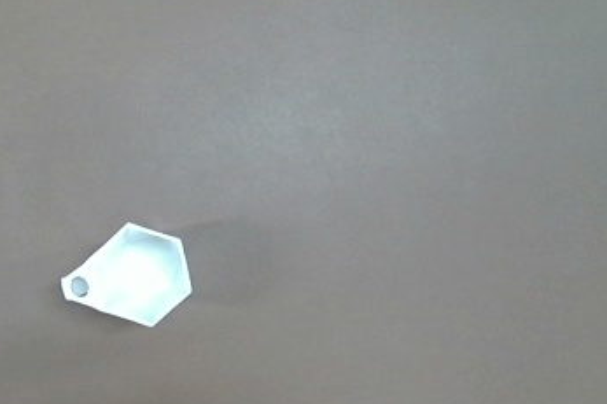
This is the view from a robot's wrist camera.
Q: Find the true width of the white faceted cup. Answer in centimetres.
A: 10.0 centimetres
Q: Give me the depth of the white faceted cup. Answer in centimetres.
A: 64.1 centimetres
